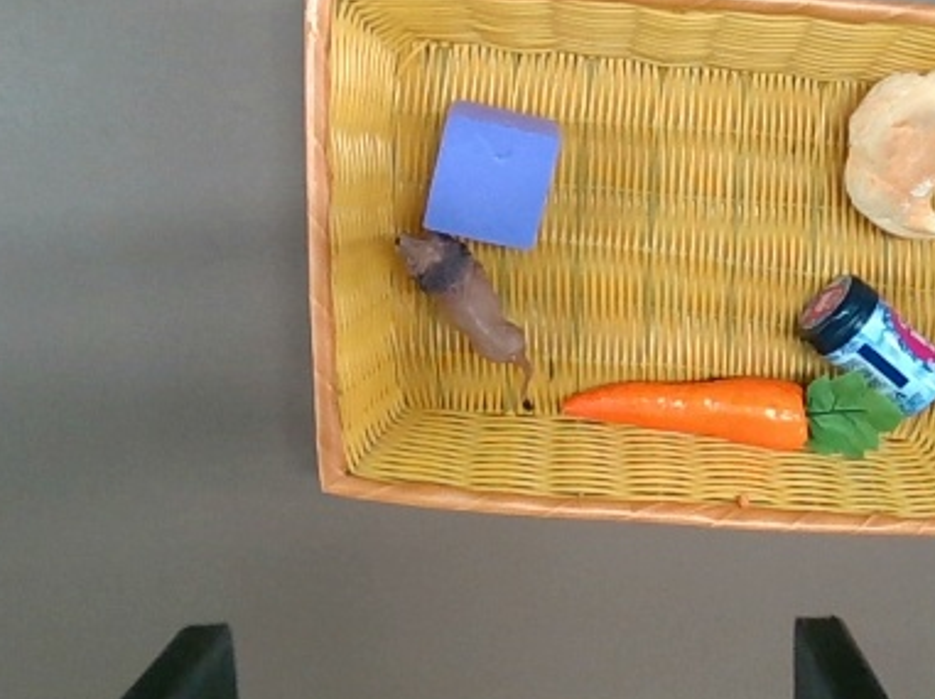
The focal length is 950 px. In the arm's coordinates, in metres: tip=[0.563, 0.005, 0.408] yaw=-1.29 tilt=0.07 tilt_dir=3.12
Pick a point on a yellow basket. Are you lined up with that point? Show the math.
Yellow basket: pixel (320, 234)
Where the gripper would land: (572, 262)
Offset right in the picture ≈ -0.127 m
Offset up in the picture ≈ 0.027 m
Picture right, in the arm's axes = (cos(yaw), sin(yaw)) = (cos(-1.29), sin(-1.29)) = (0.277, -0.961)
Picture up, in the arm's axes = (-sin(yaw), cos(yaw)) = (0.961, 0.277)
Move = offset right · picture right + offset up · picture up = -0.127 · (0.277, -0.961) + 0.027 · (0.961, 0.277) = (-0.009, 0.130) m
Target = tip + move = (0.563, 0.005) + (-0.009, 0.130) = (0.554, 0.135) m
Distance to move = √((-0.009)² + 0.130²) = 0.130 m
Lined up (within 0.02 m)? 0.130 ≥ 0.02, so no
